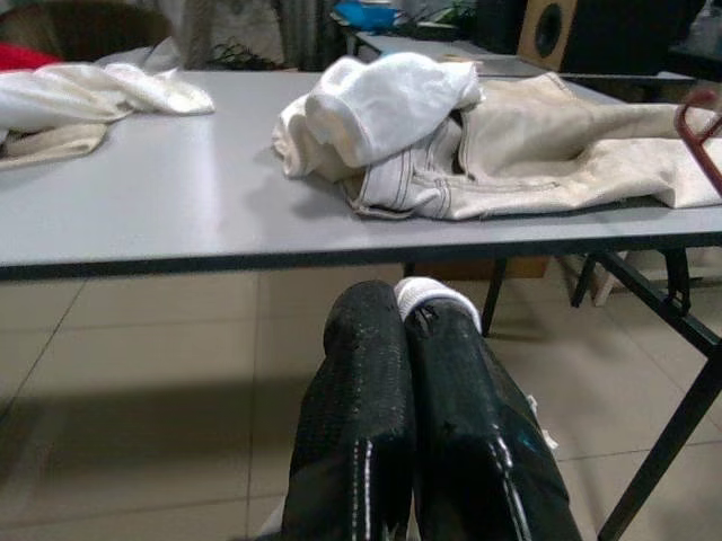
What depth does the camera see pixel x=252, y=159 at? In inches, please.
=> 18.5 in
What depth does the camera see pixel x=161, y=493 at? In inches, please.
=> 34.8 in
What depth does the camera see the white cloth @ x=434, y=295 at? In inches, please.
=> 3.3 in
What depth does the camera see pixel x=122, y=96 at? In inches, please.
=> 23.2 in
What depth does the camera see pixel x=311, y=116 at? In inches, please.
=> 11.7 in
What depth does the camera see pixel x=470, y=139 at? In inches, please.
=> 16.0 in
